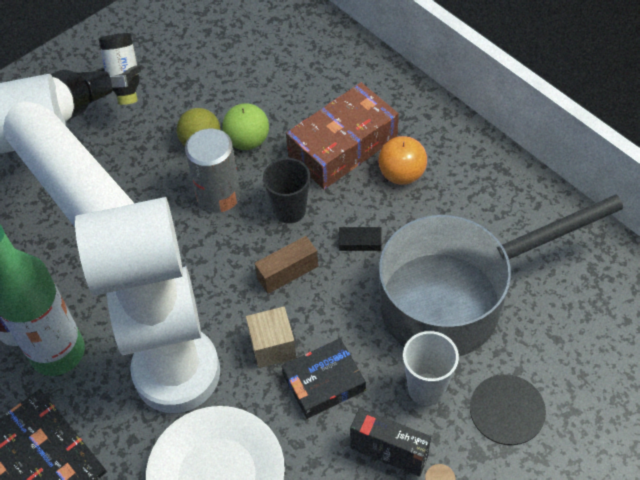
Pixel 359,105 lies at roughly 5 feet from the camera.
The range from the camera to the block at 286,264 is 4 feet.
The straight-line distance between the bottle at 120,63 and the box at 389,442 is 2 feet.
